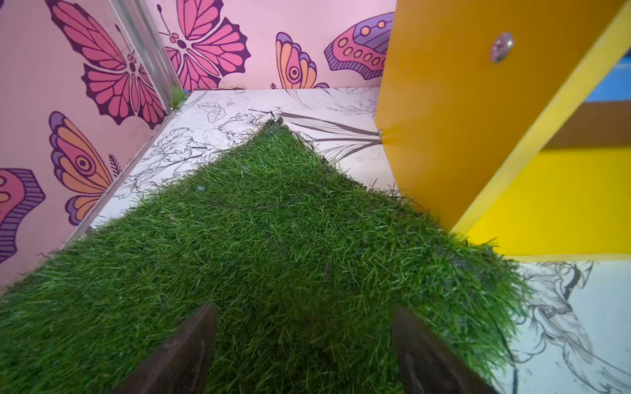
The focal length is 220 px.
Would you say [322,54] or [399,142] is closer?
[399,142]

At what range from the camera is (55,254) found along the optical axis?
18.9 centimetres

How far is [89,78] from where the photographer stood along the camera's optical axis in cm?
29.6

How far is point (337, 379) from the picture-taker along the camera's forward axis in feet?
0.386

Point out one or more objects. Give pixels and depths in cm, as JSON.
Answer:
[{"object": "grass mat", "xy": [273, 222], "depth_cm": 18.7}]

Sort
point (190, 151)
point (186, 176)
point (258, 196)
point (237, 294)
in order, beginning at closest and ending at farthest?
point (237, 294) → point (258, 196) → point (186, 176) → point (190, 151)

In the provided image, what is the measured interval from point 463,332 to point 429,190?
0.287ft

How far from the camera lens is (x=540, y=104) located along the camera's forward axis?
0.085 m

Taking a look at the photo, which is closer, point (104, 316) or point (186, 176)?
point (104, 316)

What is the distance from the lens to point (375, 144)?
0.902ft

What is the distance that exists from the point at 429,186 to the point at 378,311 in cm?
9.4

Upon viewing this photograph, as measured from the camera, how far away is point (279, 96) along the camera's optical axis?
1.216 feet

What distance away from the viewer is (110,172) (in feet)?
1.071

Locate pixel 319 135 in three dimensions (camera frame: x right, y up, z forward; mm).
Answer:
(22, 70, 295)

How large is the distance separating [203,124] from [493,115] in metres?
0.334

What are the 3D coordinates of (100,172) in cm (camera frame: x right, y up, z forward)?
(-28.4, 2.6, 31.0)

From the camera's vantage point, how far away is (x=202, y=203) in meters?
0.209

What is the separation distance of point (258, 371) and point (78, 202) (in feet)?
1.037
